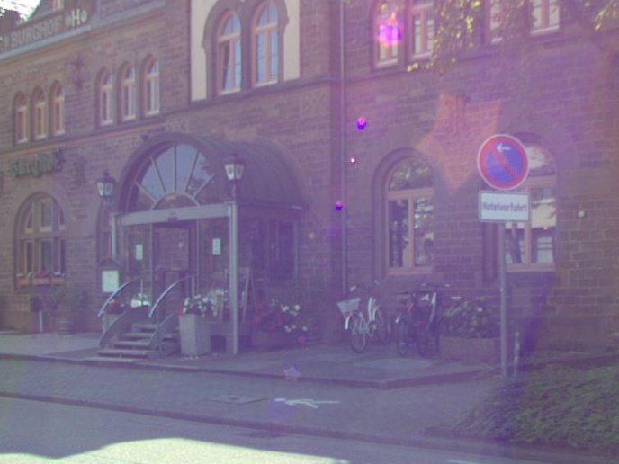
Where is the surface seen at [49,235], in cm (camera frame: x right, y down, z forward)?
(-744, 10, 2564)

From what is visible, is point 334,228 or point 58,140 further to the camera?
point 58,140

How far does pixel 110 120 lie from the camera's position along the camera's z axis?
940 inches

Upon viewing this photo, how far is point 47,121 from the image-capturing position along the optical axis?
1001 inches

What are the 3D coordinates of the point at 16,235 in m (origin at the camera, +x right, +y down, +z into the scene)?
(-8.62, 0.10, 26.40)

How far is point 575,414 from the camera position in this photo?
868cm

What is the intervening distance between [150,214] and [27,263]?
9.51 metres

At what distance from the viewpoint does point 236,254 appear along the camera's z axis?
20.2 metres

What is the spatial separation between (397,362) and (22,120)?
1659 cm

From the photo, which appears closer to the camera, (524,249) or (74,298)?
(524,249)

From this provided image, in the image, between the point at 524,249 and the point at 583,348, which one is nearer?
the point at 583,348

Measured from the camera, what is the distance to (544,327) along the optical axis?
15.5m

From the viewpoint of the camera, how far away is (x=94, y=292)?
78.0ft

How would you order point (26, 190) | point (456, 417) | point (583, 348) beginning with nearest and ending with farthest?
point (456, 417)
point (583, 348)
point (26, 190)

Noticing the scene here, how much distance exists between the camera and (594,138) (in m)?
15.1

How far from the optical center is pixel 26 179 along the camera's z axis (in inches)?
1018

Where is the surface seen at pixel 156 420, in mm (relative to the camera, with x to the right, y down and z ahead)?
(-2035, 2451, 11856)

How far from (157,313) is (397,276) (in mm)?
5173

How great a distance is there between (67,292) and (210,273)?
514 centimetres

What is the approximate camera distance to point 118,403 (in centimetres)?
1289

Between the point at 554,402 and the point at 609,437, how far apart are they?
2.64 feet

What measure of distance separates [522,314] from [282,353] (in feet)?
14.9

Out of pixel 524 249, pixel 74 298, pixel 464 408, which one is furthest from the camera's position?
pixel 74 298
